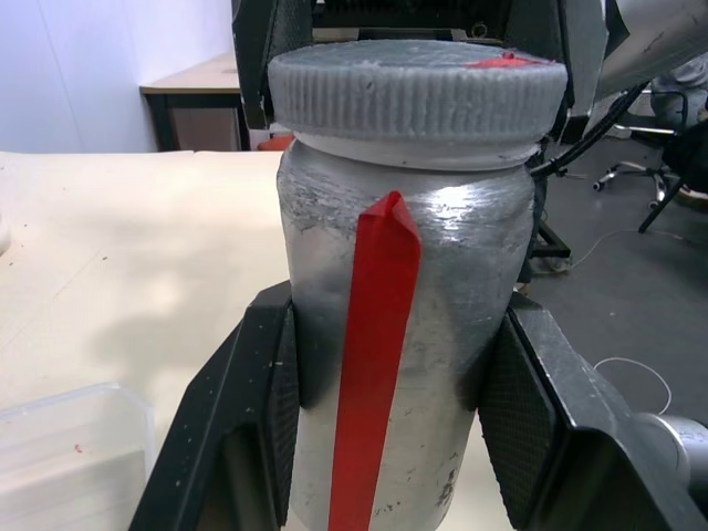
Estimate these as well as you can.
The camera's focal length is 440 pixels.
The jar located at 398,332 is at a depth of 7 cm.
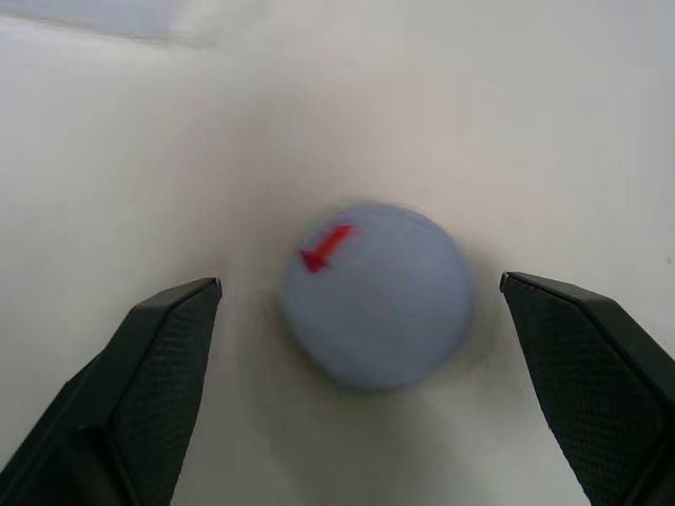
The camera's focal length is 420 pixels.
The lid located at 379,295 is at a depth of 9 cm.
